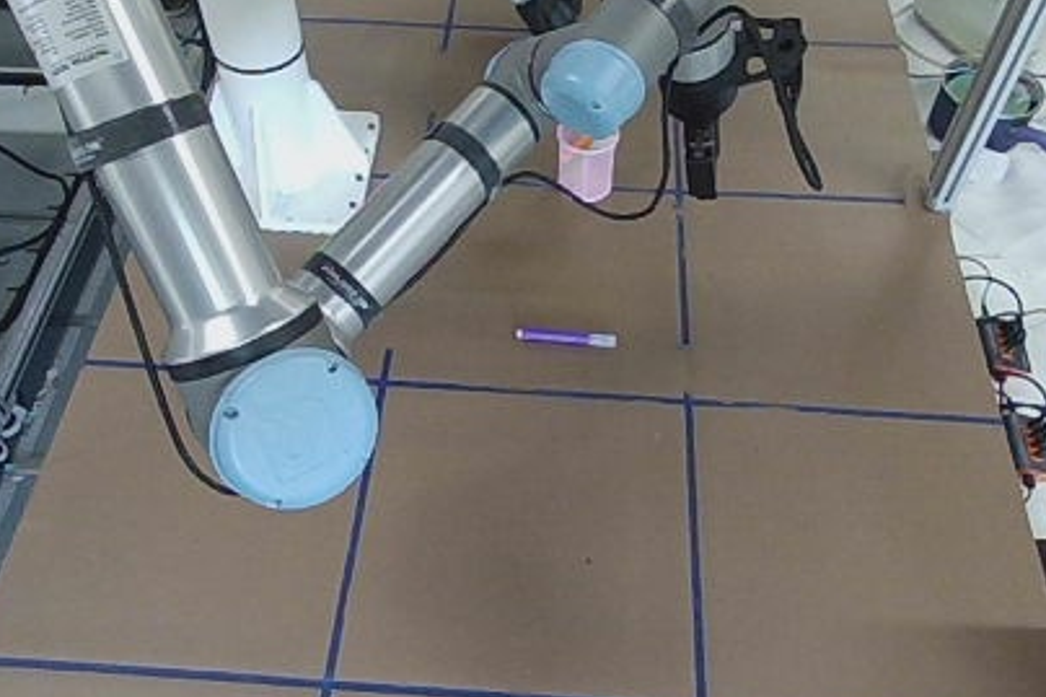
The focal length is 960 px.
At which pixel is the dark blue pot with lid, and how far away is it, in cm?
(1013, 128), 160.6 cm
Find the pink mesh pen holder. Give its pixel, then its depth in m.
(586, 167), 1.419 m
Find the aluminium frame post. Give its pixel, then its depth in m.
(1039, 3), 1.157 m
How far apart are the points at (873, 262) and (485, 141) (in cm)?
77.2
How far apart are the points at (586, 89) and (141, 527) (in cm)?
73.8
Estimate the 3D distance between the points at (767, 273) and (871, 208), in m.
0.224
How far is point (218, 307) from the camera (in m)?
0.640
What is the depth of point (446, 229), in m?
0.853
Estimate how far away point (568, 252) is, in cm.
139.4
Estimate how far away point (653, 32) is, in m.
0.753
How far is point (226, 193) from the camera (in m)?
0.633
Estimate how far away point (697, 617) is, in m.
1.066
